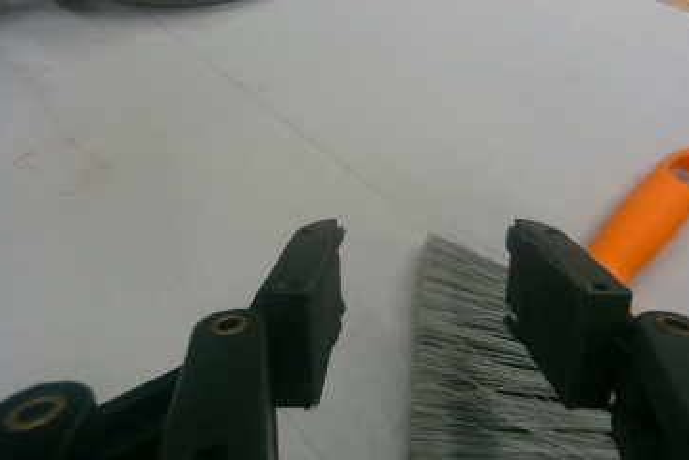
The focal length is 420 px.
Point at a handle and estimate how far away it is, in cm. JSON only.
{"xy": [657, 209], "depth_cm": 18.0}
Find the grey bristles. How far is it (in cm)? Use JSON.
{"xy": [471, 336], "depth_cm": 15.6}
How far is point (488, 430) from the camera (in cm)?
13.6
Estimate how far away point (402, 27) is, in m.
0.293
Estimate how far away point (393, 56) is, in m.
0.271
